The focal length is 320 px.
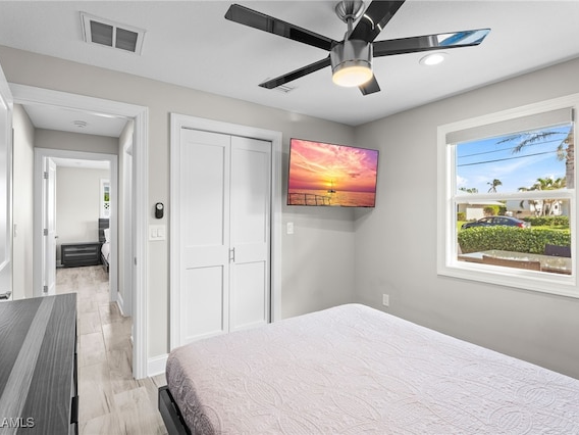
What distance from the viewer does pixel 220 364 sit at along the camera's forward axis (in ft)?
5.07

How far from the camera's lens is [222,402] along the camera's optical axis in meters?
1.25

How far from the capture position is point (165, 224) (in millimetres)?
2738

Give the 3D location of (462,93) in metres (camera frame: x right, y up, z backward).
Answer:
(1.56, 1.12, -2.86)

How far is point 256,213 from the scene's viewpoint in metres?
3.29

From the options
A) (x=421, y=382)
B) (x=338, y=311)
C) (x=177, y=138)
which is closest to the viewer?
(x=421, y=382)

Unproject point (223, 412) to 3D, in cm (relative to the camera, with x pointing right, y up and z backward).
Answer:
(-25, -74, -120)

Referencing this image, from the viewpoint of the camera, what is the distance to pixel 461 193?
9.87ft

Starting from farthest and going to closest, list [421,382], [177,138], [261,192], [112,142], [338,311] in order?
[112,142] → [261,192] → [177,138] → [338,311] → [421,382]

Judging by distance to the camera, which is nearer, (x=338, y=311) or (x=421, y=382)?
(x=421, y=382)

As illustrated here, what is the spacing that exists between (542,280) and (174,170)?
3069mm

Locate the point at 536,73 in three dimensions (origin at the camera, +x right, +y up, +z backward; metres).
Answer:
(1.88, 1.10, -2.40)

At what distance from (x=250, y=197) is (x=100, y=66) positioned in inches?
64.1

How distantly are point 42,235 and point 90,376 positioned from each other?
100 inches

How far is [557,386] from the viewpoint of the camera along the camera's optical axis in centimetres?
135

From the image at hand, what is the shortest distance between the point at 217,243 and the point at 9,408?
2358 mm

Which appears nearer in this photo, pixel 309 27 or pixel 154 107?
pixel 309 27

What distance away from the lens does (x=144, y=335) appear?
2.63 m

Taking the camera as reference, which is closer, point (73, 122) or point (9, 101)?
point (9, 101)

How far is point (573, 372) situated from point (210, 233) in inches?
118

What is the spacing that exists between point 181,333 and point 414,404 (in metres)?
2.20

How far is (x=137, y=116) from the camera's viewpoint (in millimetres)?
2602

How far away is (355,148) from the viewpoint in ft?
11.0
